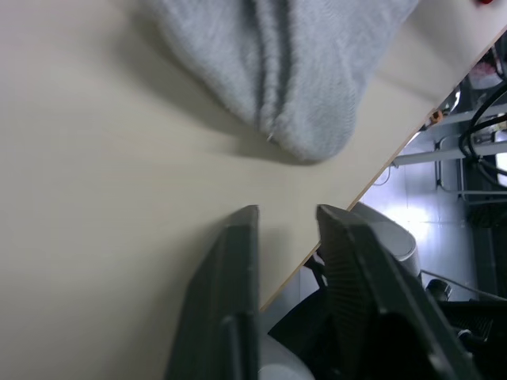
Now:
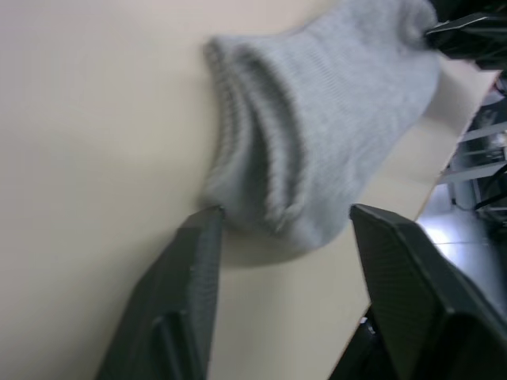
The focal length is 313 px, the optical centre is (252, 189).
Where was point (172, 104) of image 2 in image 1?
out of view
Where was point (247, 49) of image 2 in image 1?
out of view
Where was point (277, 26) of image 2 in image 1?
out of view
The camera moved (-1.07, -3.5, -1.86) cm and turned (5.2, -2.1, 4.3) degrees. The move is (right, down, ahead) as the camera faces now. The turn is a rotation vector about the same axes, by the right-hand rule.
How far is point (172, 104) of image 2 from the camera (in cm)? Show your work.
Match in image 1: out of view, so can't triangulate
Estimated depth ≈ 10.5 cm
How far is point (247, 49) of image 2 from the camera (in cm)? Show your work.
Match in image 1: out of view, so can't triangulate
Estimated depth ≈ 11.6 cm
